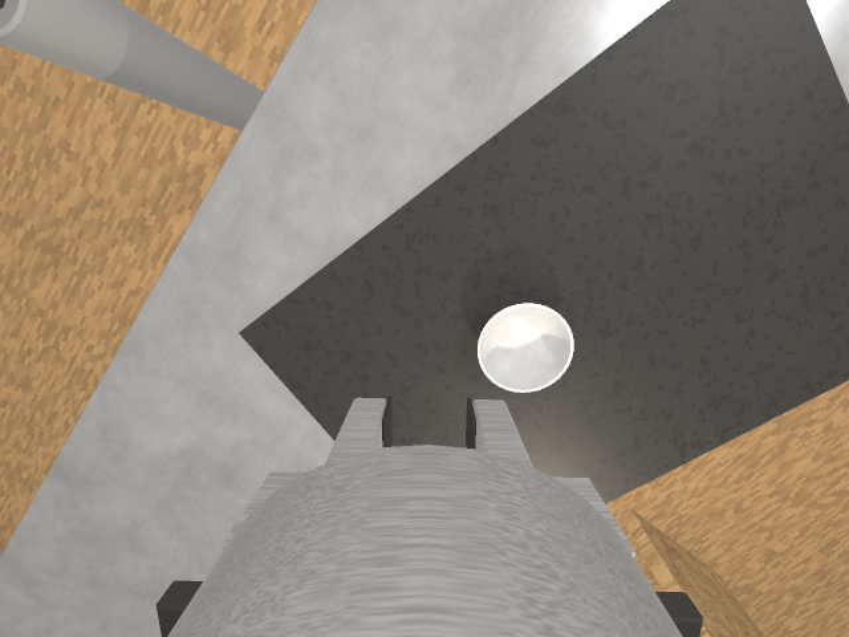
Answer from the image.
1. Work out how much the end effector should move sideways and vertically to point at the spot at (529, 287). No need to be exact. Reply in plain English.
102mm to the right and 15mm up should do it.
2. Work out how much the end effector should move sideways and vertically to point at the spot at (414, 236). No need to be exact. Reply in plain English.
16mm to the left and 65mm up should do it.
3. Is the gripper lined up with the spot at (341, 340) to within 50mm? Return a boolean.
false
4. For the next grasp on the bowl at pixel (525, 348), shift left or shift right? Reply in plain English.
Right, that's it.
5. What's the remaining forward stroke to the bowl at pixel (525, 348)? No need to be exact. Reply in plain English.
258mm.
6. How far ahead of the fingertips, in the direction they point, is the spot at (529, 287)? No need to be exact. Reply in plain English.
About 258mm.
